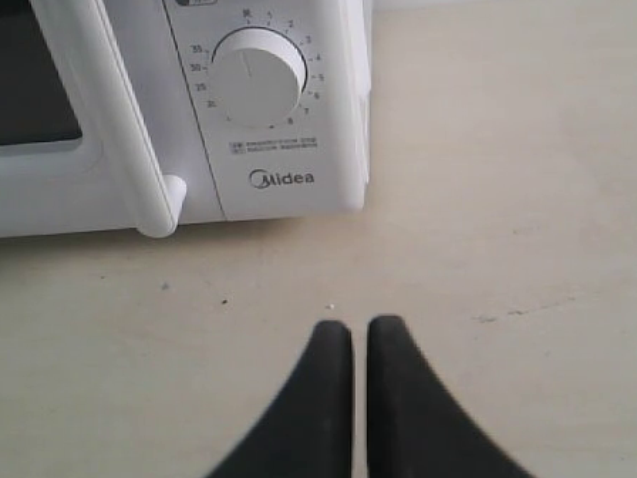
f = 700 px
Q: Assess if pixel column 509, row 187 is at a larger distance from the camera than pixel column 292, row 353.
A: yes
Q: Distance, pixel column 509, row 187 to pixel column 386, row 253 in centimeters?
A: 9.4 cm
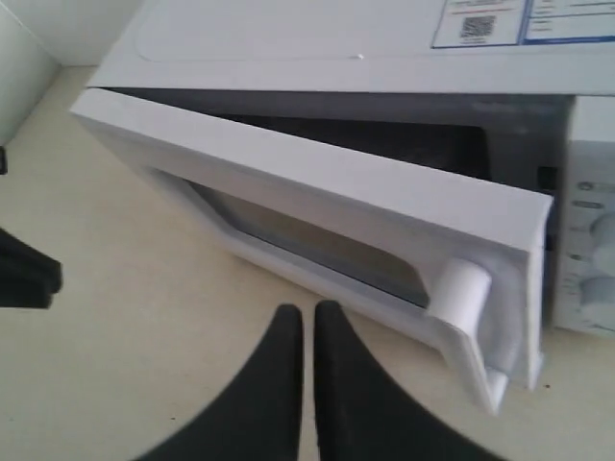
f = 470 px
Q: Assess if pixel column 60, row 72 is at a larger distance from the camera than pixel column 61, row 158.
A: yes
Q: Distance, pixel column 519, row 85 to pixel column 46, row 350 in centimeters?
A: 63.0 cm
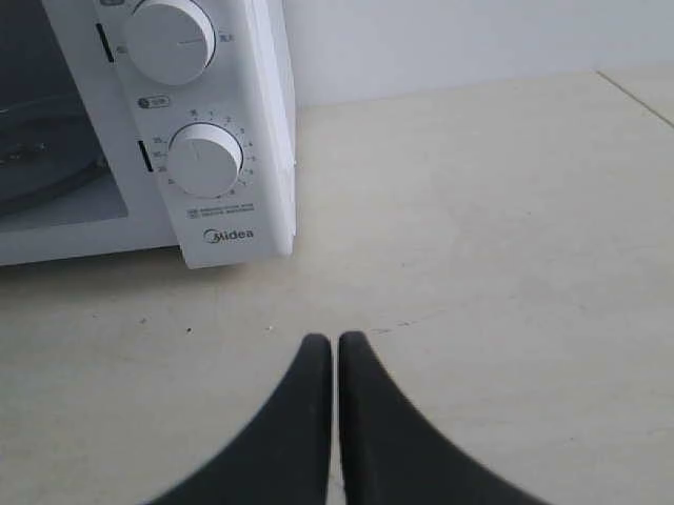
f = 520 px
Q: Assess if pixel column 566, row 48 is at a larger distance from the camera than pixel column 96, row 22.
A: yes
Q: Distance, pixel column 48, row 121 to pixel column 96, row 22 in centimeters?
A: 19.4 cm
